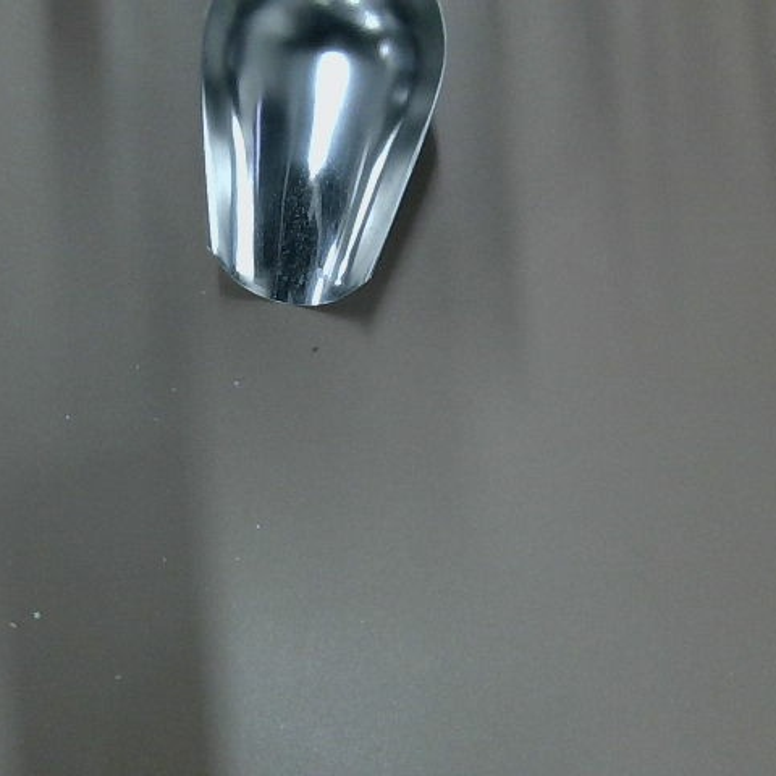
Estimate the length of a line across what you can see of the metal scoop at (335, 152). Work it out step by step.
Real span ≈ 8.6 cm
Edge pixels: (206, 152), (417, 152)
Span in the image = 417 - 206 = 211 px
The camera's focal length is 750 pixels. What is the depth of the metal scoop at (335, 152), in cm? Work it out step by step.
Distance from the camera = focal length × real span / span in the image = 750 × 8.6 / 211 = 30.6 cm
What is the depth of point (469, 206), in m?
0.335
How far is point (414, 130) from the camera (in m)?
0.306
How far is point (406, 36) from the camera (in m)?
0.304
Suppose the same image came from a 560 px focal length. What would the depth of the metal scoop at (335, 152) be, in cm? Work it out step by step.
Distance from the camera = focal length × real span / span in the image = 560 × 8.6 / 211 = 22.8 cm
